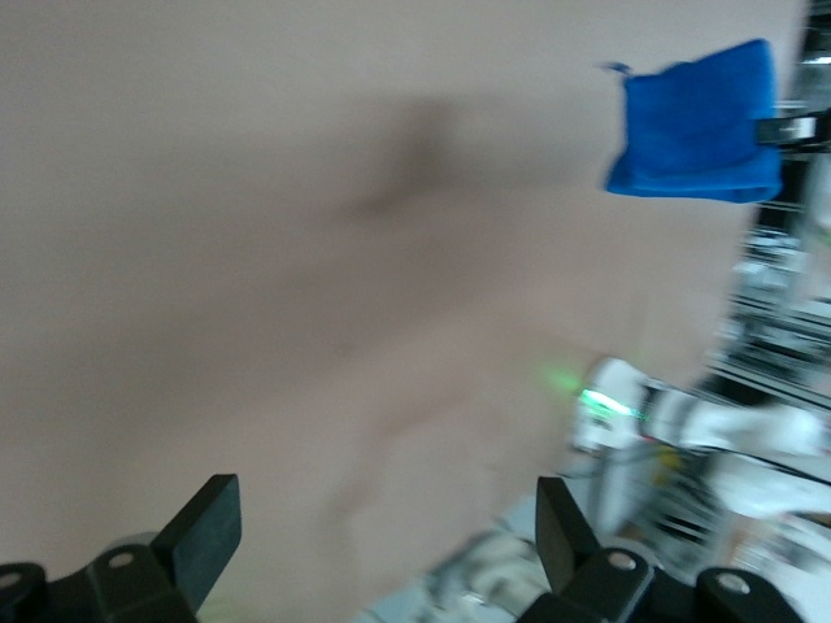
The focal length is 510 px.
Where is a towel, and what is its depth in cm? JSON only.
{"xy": [694, 113], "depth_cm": 47.3}
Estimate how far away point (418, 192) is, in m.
0.679
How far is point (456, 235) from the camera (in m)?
0.746
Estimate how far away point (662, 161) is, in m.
0.485
